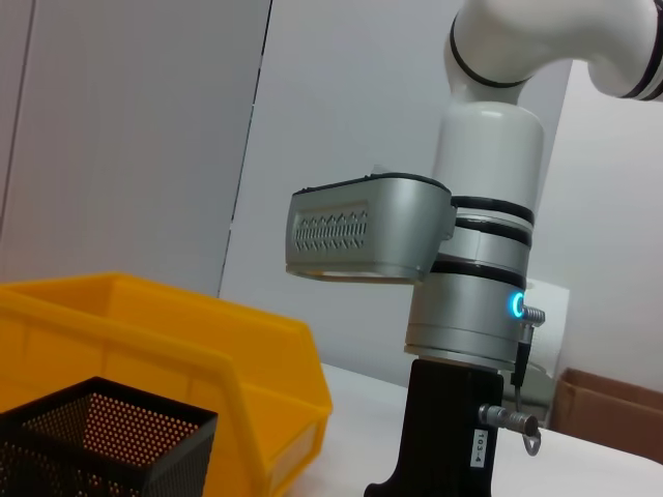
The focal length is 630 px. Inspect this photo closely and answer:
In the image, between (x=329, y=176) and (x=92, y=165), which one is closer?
(x=92, y=165)

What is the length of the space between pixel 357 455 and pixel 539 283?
7.324 feet

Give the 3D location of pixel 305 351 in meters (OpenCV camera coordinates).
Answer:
(-0.015, 0.079, 0.498)

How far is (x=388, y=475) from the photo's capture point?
0.54m

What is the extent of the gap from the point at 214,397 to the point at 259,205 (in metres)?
0.52

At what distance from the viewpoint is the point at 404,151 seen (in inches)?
32.40

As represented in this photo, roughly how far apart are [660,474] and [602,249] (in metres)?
2.11

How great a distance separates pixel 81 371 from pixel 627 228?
2590 millimetres

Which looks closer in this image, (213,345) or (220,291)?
(213,345)

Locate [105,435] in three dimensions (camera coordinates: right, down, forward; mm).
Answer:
(-113, 95, 328)

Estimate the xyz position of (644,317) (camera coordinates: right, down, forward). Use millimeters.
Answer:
(1312, 269, 2611)

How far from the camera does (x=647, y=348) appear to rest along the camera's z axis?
2.62m

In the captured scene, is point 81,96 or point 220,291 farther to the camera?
point 220,291

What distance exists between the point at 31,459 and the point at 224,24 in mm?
611

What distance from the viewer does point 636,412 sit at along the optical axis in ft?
7.55

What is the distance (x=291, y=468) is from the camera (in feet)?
1.43

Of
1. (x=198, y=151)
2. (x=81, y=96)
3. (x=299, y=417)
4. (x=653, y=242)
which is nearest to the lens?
(x=299, y=417)

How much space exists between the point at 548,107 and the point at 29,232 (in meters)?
0.60

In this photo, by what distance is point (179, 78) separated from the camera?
27.35 inches

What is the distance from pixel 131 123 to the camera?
2.081 feet

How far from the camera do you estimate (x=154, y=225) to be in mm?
711

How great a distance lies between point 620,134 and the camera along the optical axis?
8.394 feet

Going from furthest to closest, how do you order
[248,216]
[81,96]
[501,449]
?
[248,216]
[501,449]
[81,96]
